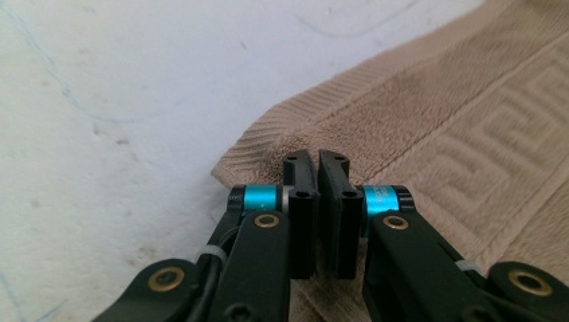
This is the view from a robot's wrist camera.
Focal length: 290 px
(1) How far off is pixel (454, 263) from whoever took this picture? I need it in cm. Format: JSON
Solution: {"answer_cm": 5.8}
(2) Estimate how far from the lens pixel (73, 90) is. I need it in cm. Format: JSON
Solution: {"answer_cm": 14.5}
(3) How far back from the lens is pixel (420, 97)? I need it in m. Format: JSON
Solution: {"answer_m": 0.160}
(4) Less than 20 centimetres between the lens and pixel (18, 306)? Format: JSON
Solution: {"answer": true}
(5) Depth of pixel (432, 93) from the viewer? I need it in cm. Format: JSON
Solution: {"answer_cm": 16.2}
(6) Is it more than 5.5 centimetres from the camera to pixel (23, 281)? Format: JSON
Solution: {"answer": true}
